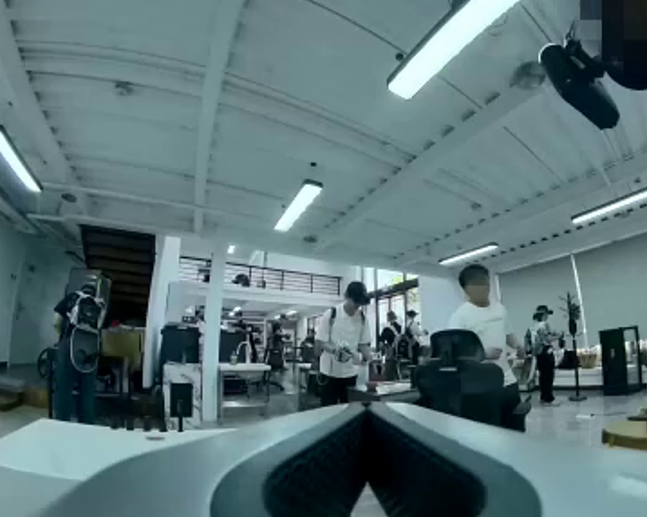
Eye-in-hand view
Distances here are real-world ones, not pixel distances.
1. distance from the spot at pixel (481, 170) to the spot at pixel (134, 357)? A rough figure will do.
around 16 feet
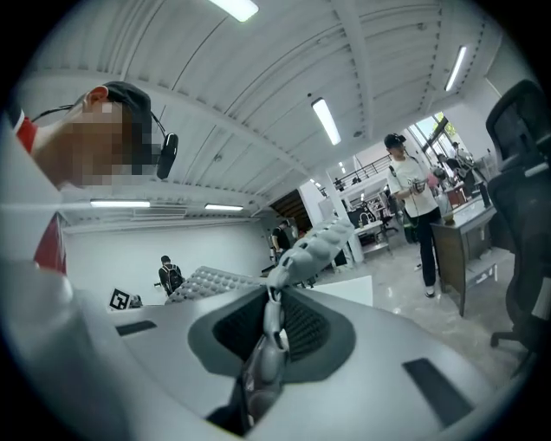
2. distance from the spot at pixel (227, 281) to the spot at pixel (188, 243)? A rough figure will do.
around 13 feet
